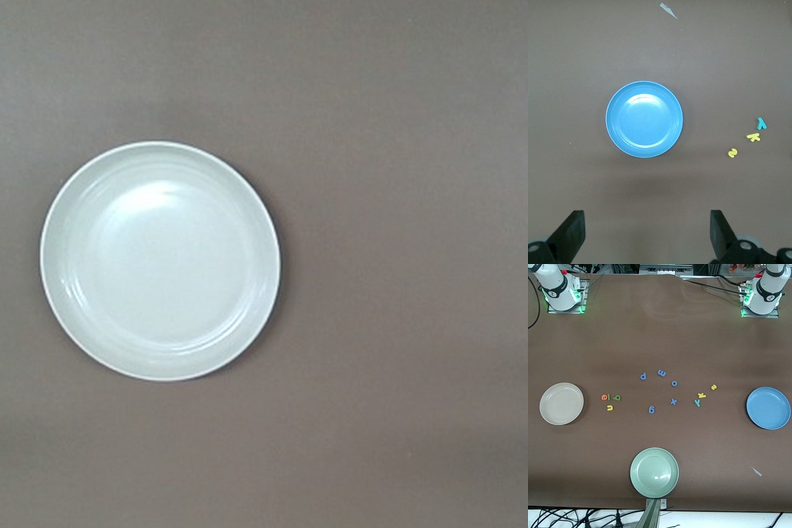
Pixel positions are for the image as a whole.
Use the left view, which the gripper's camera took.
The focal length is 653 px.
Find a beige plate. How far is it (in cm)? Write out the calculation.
Position in the image: (160, 261)
Edges: (74, 174), (246, 347)
Span in the image = sqrt((246 - 74)^2 + (347 - 174)^2) = 244 px
Physical span ≈ 20.0 cm
Depth = focal length * physical span / span in the image = 653 * 20.0 / 244 = 53.5 cm
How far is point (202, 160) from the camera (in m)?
0.526
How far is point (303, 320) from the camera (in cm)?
57.1
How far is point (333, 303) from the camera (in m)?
0.567
